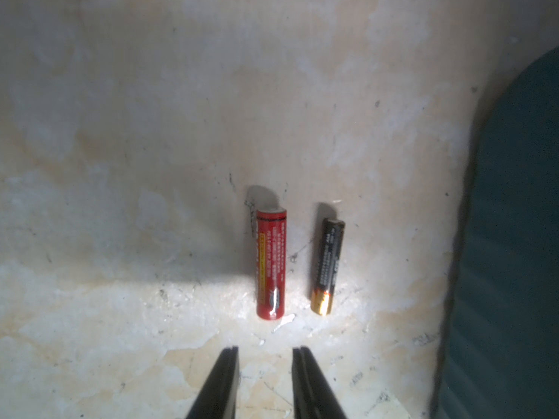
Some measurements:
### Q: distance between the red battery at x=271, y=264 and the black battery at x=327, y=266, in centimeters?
2.6 cm.

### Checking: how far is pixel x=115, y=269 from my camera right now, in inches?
4.5 in.

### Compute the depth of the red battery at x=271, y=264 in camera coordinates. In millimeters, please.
108 mm.

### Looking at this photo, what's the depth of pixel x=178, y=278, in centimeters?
11.7 cm.

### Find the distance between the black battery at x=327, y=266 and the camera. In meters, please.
0.115 m.

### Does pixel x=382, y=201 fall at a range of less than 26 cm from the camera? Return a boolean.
True

